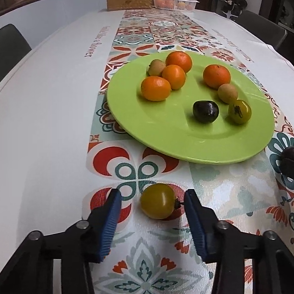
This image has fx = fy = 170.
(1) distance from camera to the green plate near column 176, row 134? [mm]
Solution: 167 mm from the camera.
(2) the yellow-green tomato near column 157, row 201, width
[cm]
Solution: 2.8 cm, roughly.
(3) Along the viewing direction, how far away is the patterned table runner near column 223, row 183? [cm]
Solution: Approximately 15.0 cm.
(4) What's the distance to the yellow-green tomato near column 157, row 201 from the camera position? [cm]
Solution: Maybe 11.8 cm.
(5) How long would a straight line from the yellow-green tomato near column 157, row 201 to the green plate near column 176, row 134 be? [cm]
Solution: Just about 7.4 cm.
